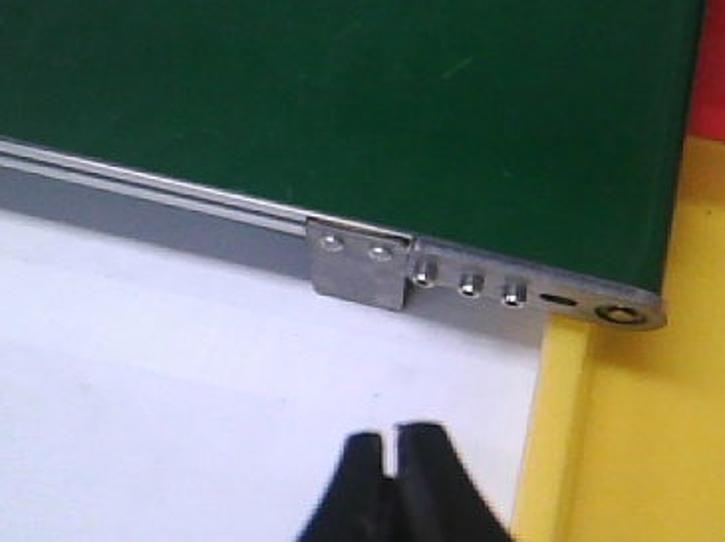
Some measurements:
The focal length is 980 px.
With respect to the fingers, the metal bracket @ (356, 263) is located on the left.
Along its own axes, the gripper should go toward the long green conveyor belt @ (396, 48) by 0.2 cm to the left and 1.7 cm up.
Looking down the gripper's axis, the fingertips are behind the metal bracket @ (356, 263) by 19.7 cm.
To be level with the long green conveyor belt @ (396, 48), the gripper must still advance 22.4 cm.
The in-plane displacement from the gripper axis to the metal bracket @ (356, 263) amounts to 1.4 cm to the left and 4.8 cm down.
